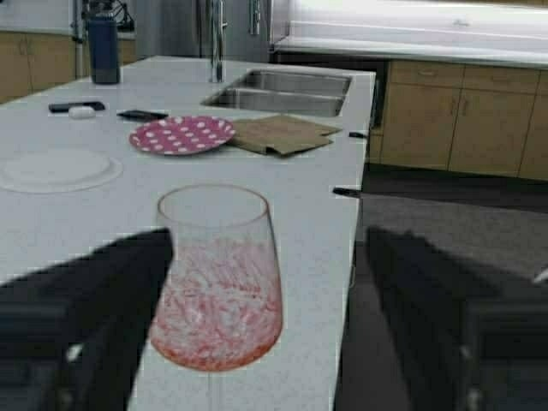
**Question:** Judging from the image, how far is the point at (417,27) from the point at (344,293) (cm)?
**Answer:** 333.1 cm

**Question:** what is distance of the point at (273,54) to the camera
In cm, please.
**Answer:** 345.6 cm

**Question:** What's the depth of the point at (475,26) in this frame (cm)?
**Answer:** 351.9 cm

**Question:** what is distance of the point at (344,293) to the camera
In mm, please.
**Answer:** 629 mm

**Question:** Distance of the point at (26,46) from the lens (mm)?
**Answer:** 3525 mm

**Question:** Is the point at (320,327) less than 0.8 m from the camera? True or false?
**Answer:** True

